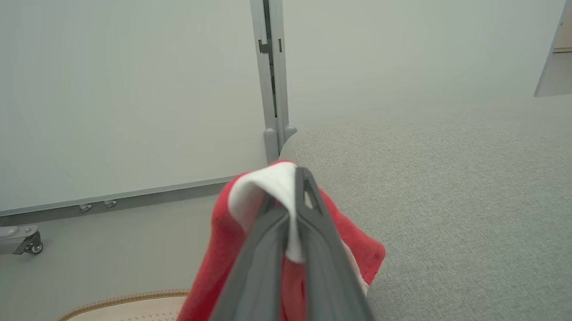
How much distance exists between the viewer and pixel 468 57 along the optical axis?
2.849 feet

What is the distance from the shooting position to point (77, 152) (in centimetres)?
79.7

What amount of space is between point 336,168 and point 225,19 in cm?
54.9

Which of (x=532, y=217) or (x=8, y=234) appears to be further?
(x=8, y=234)

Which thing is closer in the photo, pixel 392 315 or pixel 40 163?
pixel 392 315

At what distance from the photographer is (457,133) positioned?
0.450 meters

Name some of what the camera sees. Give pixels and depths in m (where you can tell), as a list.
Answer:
- clothing [223,244]
- seat [477,202]: 0.301 m

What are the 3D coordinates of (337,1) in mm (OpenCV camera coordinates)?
(143, -439, 731)

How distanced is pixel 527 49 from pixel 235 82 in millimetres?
1006

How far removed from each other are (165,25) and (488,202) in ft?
2.607

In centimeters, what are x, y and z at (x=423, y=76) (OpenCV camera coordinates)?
(45.8, -28.2, 87.6)

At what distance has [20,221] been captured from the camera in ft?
2.899

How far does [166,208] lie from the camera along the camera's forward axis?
3.067ft

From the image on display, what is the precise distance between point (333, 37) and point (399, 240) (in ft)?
2.186

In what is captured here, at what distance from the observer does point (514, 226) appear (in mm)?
266

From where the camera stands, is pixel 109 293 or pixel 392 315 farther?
pixel 109 293

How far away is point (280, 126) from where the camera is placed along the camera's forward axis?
2.867 ft

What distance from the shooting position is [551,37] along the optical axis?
878 millimetres
